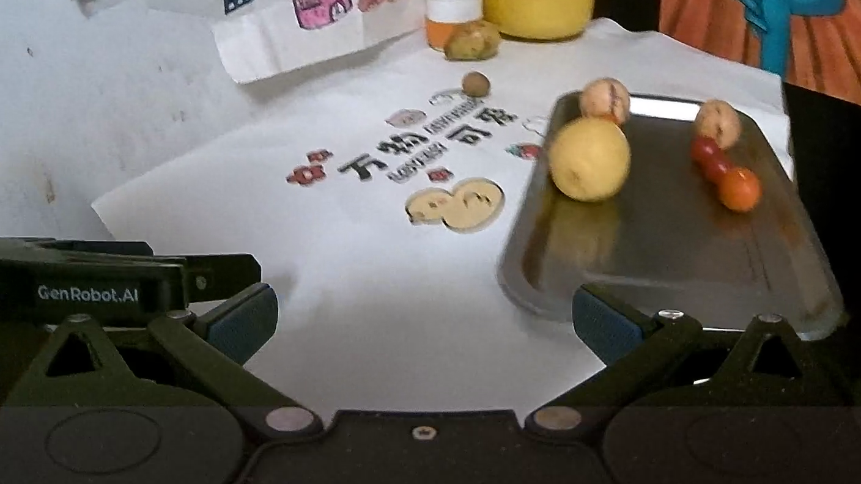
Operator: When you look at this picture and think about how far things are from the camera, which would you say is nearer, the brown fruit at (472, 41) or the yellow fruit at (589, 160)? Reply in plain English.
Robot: Looking at the brown fruit at (472, 41) and the yellow fruit at (589, 160), the camera sits closer to the yellow fruit.
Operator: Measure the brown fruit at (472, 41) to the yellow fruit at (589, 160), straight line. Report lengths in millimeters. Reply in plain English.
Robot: The yellow fruit at (589, 160) lies at a distance from the brown fruit at (472, 41) of about 325 mm.
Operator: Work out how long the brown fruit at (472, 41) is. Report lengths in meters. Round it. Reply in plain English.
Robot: Taking its longest dimension, the brown fruit at (472, 41) measures about 0.07 m.
